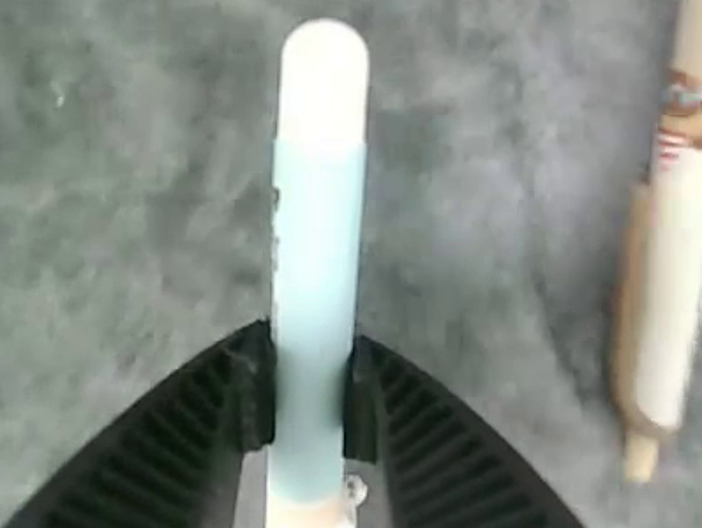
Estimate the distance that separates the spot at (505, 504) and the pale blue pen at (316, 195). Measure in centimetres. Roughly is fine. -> 5 cm
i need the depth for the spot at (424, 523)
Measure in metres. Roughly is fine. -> 0.09 m
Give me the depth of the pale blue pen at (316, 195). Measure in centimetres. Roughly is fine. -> 11 cm
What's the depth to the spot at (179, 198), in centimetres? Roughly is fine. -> 13 cm
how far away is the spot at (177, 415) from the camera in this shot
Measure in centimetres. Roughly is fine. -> 11 cm
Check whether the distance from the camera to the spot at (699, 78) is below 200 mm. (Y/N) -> Y
